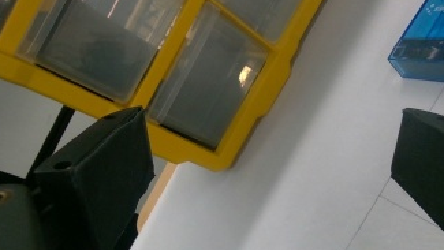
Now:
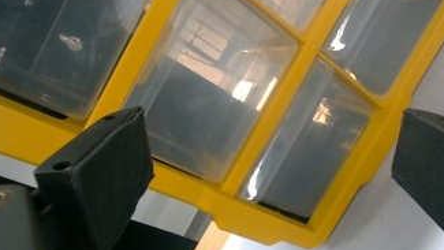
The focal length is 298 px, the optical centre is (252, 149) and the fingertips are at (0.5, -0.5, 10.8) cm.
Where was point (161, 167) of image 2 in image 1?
[69, 83]
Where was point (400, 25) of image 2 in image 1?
out of view
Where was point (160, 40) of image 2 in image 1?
out of view
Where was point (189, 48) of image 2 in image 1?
out of view
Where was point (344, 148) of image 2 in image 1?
[243, 84]
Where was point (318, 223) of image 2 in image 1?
[222, 148]
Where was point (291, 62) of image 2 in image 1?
[183, 2]
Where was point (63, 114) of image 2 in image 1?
out of view
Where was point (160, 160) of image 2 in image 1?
[66, 78]
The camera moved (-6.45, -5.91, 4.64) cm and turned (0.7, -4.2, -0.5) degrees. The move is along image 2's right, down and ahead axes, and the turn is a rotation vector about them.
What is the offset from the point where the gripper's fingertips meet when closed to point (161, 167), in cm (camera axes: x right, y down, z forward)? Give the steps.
Same point in image 1: (69, 83)
Lens distortion: small
Without the rotation = (69, 83) rotated by (-0.7, 4.2, 0.5) degrees = (99, 88)
Shift in y = 88 - 167 = -79 px
Pixels from centre = 88 - 149 = -61 px
Depth = (focal length × move down - pixels from centre × move ahead) / shift = (298 × (-5.91) - (-61) × 4.64) / (-79) = (-1761.18 - (-283.04)) / (-79) = -1478.14 / (-79) = 18.7 cm
Right of the camera = (x - centre x) × depth / focal length = (161 - 252) × 18.7 / 298 = -5.7 cm
Down from the camera = (y - centre y) × depth / focal length = (167 - 149) × 18.7 / 298 = 1.1 cm
Offset = (right, down, depth) - fingertips = (-5.7, 1.1, 18.7) - (0.5, -0.5, 10.8) = (-6.2, 1.6, 7.9) cm
Between the fingers? no
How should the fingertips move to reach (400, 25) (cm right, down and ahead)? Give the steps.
Same point in image 1: out of view, so can't triangulate
Estimated depth ≈ 23.3 cm
Right of the camera ≈ 11.7 cm
Down from the camera ≈ -9.8 cm
Offset = (right, down, depth) - fingertips = (11.7, -9.8, 23.3) - (0.5, -0.5, 10.8) = (11.2, -9.3, 12.5) cm
Between the fingers? no
